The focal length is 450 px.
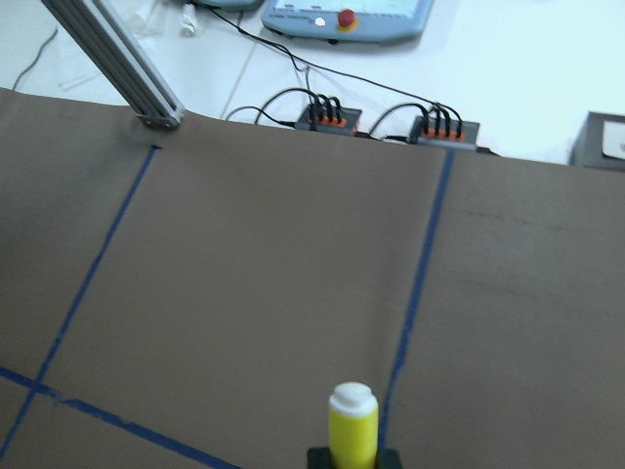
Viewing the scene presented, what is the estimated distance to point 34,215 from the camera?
642 millimetres

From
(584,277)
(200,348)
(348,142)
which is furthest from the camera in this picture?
(348,142)

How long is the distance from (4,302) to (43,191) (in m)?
0.167

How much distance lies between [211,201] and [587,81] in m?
0.561

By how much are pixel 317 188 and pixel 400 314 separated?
0.186 m

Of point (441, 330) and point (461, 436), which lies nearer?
point (461, 436)

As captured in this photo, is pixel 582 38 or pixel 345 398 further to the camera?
pixel 582 38

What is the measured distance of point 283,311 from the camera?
498mm

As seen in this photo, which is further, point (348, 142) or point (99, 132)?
point (99, 132)

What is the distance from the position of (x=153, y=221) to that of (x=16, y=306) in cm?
20.7

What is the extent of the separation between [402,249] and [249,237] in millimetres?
183

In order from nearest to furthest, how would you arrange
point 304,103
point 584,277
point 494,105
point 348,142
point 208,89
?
point 584,277, point 348,142, point 494,105, point 304,103, point 208,89

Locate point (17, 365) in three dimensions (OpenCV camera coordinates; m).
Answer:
(-0.358, 0.161, 0.543)

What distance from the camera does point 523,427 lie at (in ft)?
1.314

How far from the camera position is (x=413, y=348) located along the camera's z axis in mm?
450

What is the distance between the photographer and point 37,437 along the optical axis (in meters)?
0.497

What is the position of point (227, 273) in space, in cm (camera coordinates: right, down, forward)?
(-10.2, 4.7, 53.4)

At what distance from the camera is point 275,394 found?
461 millimetres

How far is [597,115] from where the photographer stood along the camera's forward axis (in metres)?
0.551

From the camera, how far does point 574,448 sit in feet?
1.264

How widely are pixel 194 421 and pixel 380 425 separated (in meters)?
0.191

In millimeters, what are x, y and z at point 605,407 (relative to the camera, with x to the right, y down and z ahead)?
(256, 153, 393)

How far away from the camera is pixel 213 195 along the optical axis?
0.587 metres
